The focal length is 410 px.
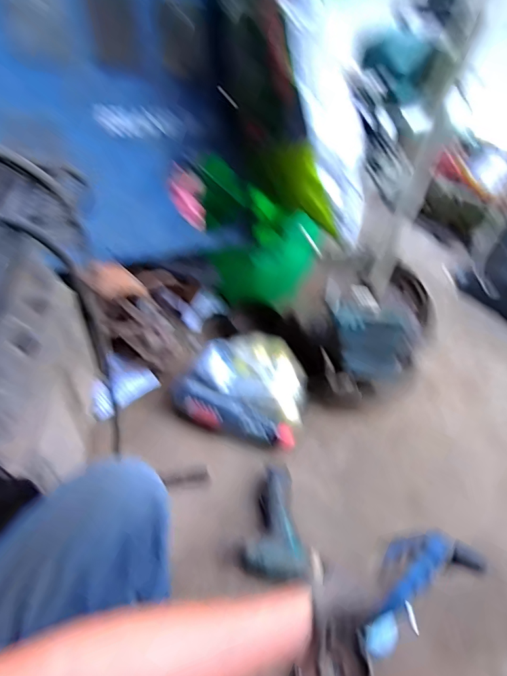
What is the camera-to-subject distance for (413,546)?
35.3 cm

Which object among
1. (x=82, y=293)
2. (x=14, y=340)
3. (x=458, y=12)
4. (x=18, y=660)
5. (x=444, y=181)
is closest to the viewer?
(x=18, y=660)

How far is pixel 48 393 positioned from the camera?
0.54 m

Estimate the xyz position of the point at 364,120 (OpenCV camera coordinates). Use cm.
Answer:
(21.5, -42.3, 79.9)

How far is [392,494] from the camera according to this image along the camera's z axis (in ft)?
2.90

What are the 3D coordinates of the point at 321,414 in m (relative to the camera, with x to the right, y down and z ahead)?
(0.157, 0.175, 0.946)

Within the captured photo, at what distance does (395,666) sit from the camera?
2.124ft

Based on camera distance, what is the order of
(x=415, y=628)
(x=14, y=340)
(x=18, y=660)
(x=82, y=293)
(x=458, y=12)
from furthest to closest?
(x=458, y=12) → (x=415, y=628) → (x=82, y=293) → (x=14, y=340) → (x=18, y=660)

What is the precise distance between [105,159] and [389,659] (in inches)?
39.39

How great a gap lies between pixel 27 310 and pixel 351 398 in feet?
2.30

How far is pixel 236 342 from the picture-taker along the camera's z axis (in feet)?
3.15

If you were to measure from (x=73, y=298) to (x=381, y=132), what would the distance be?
2.198ft

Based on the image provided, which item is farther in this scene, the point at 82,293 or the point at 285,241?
the point at 285,241

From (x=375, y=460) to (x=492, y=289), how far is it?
2.348 feet

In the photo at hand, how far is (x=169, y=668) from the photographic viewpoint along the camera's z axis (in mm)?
304

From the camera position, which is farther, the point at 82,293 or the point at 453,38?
the point at 453,38

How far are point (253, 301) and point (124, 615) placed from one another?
897mm

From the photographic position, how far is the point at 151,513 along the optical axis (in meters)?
0.41

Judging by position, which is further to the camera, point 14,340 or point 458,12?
point 458,12

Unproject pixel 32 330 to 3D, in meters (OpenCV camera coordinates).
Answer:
(-0.281, -0.010, 0.523)

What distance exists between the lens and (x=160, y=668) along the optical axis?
0.994 ft

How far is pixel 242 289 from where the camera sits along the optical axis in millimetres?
1120

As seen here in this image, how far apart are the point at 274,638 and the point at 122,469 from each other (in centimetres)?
20.3
